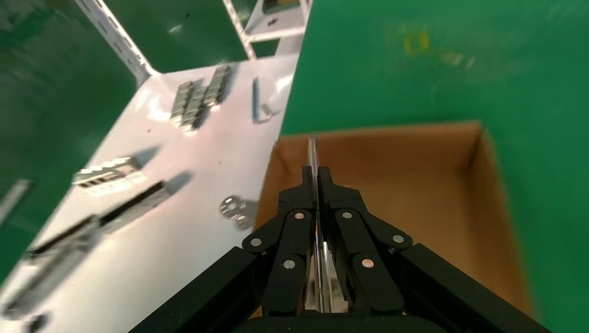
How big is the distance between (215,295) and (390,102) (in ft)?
1.05

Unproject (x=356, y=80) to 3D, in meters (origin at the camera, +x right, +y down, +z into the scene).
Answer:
(0.079, -0.116, 0.390)

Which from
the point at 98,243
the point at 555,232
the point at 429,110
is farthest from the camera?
the point at 98,243

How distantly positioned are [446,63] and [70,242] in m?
0.63

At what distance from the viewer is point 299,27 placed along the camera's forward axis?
135.2cm

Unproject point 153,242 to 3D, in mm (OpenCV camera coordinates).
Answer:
(-220, 112, 466)

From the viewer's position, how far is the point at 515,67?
0.33m

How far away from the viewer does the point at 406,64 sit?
38.1 cm

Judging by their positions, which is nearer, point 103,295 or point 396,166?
point 396,166

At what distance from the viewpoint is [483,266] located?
0.23 meters

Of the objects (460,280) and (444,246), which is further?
(444,246)

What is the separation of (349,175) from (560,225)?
6.87 inches

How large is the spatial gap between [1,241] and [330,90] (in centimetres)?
233.8

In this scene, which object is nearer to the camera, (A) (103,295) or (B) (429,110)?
(B) (429,110)

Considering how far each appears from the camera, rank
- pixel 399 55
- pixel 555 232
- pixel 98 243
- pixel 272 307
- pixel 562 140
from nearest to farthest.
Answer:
1. pixel 272 307
2. pixel 555 232
3. pixel 562 140
4. pixel 399 55
5. pixel 98 243

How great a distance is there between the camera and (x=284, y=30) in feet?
4.52

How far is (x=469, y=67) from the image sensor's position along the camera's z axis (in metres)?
0.35

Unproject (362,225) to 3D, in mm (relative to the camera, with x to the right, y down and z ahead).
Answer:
(25, 20, 112)

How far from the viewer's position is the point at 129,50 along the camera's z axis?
73.7cm

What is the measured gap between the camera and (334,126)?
35.5 cm

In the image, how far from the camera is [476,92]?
328 millimetres

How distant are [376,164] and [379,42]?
0.717 feet

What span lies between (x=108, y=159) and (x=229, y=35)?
194.0cm
